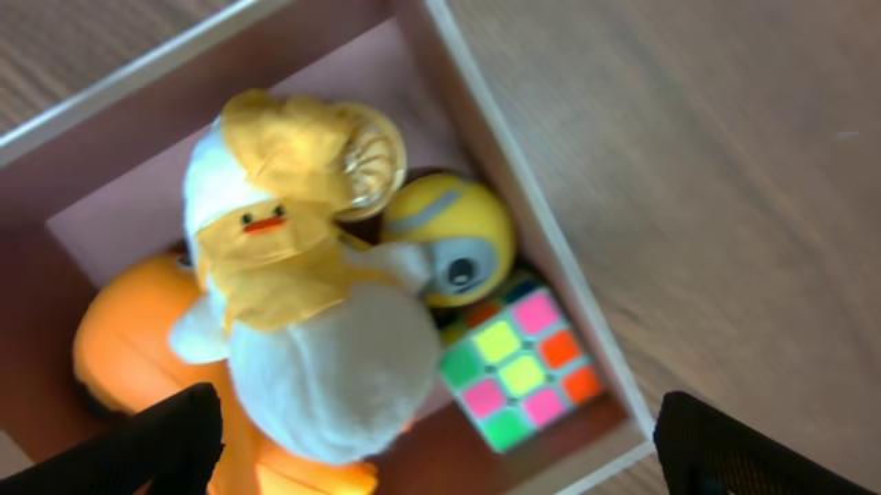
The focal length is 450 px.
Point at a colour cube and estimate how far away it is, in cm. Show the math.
Pixel: (521, 377)
Opposite edges: (478, 304), (551, 422)
Size in the image = √((551 − 478)² + (422 − 304)²) = 139 px
Actual size ≈ 6.1 cm
Depth = focal length × actual size ÷ size in the image = 450 × 6.1 ÷ 139 = 19.7 cm
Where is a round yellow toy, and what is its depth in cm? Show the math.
Pixel: (445, 213)
Opposite edges: (414, 181), (491, 289)
Size in the image = √((491 − 414)² + (289 − 181)²) = 133 px
Actual size ≈ 5.3 cm
Depth = focal length × actual size ÷ size in the image = 450 × 5.3 ÷ 133 = 17.9 cm
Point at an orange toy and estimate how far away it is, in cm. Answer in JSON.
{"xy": [130, 370], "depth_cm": 16.3}
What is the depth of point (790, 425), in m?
0.281
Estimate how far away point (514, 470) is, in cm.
18.1
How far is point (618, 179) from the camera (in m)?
0.234
